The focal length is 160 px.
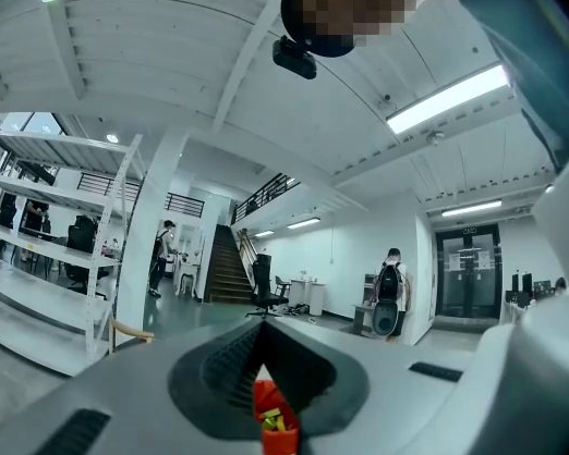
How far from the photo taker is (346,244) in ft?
11.599

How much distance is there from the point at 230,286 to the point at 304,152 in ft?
10.152

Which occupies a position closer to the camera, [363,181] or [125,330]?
[125,330]

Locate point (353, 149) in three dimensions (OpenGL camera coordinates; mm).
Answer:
(927, 1027, -2044)

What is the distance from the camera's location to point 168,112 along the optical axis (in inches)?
53.39

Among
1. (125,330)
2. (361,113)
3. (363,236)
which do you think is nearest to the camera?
(125,330)

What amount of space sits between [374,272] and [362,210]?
1.302m

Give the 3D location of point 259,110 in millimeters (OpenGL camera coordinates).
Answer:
(-231, 1281, -1581)

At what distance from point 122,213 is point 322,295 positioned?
12.187 feet

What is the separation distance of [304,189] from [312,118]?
158.9 centimetres

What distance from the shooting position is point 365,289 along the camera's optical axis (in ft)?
9.413

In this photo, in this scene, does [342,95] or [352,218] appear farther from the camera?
[352,218]

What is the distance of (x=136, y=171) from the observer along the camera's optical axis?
1034 mm

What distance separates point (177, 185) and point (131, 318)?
4903mm

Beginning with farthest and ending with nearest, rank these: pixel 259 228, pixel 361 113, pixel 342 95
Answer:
1. pixel 259 228
2. pixel 361 113
3. pixel 342 95

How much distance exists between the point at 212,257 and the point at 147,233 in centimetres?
230.4

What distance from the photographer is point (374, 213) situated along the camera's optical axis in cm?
317.9

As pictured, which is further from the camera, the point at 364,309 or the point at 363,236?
the point at 363,236

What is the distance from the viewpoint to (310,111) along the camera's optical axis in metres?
1.575

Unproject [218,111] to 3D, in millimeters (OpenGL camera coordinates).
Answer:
(-632, 1204, -1411)

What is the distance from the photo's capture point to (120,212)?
2.974 feet

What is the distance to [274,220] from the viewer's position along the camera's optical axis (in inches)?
174.97

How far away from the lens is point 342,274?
3.400 meters
